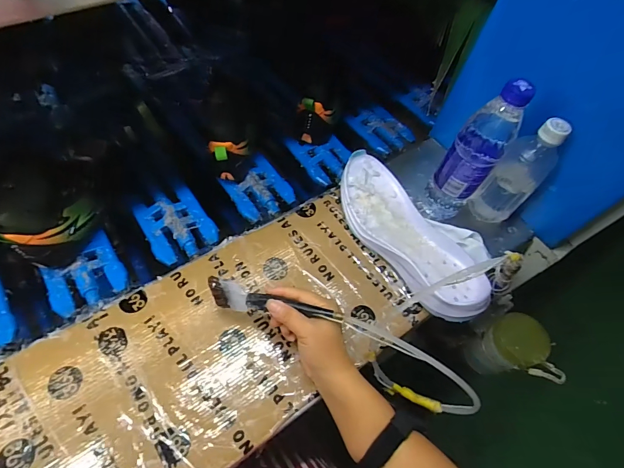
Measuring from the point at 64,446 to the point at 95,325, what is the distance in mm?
125

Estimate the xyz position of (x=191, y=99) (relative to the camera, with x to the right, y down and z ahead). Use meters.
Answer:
(-0.253, -0.283, 0.769)

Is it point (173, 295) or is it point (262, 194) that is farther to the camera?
point (262, 194)

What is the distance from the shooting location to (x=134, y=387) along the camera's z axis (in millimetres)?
408

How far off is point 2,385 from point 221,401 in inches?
9.27

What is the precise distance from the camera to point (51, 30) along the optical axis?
26.83 inches

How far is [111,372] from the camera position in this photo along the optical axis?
0.413 m

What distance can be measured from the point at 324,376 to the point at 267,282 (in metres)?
0.147

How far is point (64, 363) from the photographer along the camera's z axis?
0.412 metres

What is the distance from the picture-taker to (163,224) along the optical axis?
557mm

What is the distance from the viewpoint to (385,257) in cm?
50.9

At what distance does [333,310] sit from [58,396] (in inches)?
12.32

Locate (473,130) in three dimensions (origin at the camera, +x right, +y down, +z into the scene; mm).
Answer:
(193, -124, 436)

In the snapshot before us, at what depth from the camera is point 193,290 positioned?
470mm

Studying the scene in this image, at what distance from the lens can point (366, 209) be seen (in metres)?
0.534

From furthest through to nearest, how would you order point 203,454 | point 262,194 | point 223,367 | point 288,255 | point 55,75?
point 55,75
point 262,194
point 288,255
point 223,367
point 203,454

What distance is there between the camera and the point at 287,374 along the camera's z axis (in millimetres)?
433

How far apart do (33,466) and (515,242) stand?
680mm

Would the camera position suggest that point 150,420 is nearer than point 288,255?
Yes

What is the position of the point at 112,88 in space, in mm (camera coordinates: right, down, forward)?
(-385, -280, 706)

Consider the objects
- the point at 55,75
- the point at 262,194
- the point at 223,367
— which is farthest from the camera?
the point at 55,75

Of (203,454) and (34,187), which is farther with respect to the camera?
(34,187)

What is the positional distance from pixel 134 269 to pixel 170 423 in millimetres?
403
